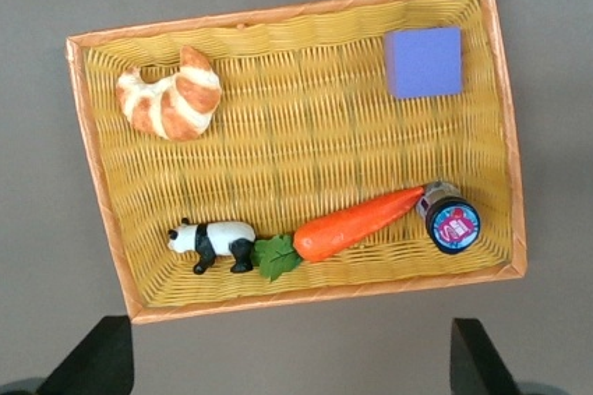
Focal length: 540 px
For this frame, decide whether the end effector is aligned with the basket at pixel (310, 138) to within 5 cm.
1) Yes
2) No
1) Yes
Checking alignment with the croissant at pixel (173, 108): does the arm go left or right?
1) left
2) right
1) left
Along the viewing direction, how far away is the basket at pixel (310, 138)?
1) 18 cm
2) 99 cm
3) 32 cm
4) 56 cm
4) 56 cm
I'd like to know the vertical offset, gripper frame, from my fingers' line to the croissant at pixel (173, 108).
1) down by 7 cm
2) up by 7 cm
2) up by 7 cm
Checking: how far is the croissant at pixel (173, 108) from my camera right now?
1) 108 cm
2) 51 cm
2) 51 cm
